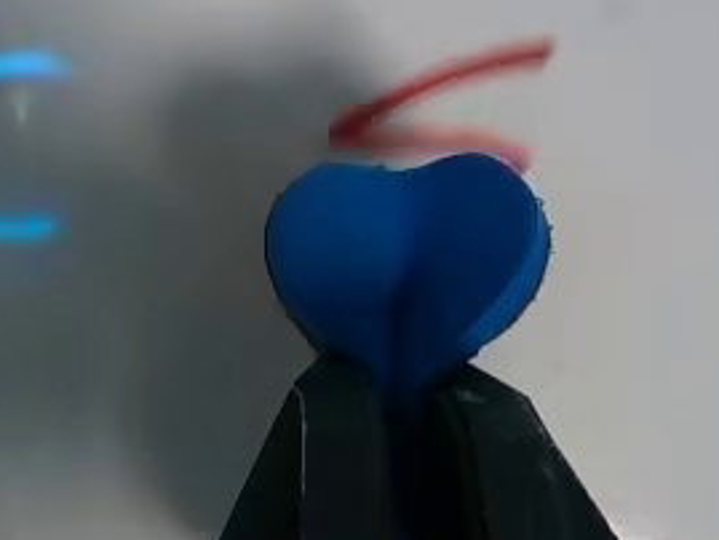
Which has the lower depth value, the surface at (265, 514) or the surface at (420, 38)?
The surface at (265, 514).

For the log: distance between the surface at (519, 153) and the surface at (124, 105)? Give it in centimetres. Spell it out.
Six centimetres.

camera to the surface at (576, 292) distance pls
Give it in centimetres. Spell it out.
Sixteen centimetres.

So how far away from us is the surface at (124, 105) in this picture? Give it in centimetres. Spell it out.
Fourteen centimetres.

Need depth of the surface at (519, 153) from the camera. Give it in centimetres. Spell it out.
Sixteen centimetres.

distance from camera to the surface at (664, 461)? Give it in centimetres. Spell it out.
Sixteen centimetres.

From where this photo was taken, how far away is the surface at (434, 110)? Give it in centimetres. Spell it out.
Fifteen centimetres.

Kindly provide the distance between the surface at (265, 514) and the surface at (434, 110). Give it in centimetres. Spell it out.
Eight centimetres.

